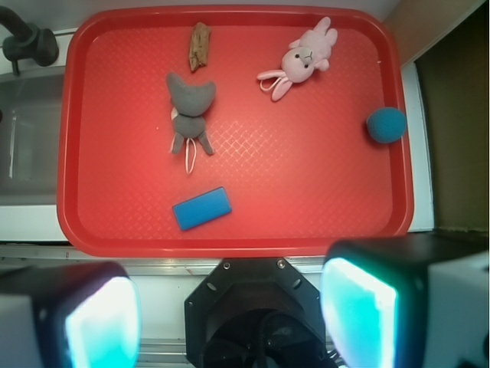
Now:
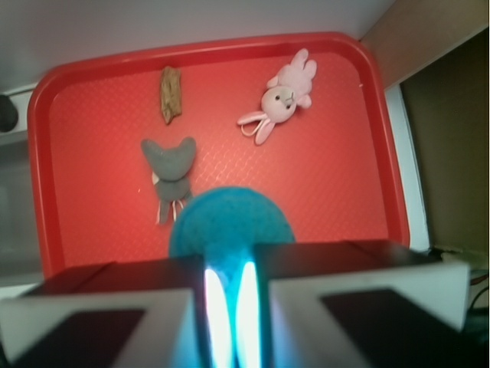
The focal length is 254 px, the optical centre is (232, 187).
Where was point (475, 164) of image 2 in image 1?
[483, 137]
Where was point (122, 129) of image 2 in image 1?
[151, 72]
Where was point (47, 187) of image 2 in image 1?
[74, 114]
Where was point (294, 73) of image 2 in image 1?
[315, 37]
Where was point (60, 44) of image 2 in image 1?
out of view
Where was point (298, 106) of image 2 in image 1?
[316, 68]
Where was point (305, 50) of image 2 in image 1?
[328, 19]
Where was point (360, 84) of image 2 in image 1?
[379, 61]
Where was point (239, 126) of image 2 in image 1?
[258, 82]
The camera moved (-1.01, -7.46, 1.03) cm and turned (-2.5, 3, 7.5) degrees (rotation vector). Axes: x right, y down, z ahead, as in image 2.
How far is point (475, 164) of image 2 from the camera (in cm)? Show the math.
Match in image 1: (483, 137)
Lens distortion: too large to triangulate
Estimated depth ≈ 24.3 cm
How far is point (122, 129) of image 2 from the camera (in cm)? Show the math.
Match in image 1: (151, 72)
Lens distortion: small
Without the rotation = (151, 72) rotated by (2.5, -3, -7.5) degrees = (119, 69)
Shift in y = 69 - 129 = -60 px
Pixels from centre = 69 - 187 = -118 px
Depth = (focal length × move down - pixels from centre × move ahead) / shift = (254 × (-7.46) - (-118) × 1.03) / (-60) = (-1894.84 - (-121.54)) / (-60) = -1773.3 / (-60) = 29.6 cm
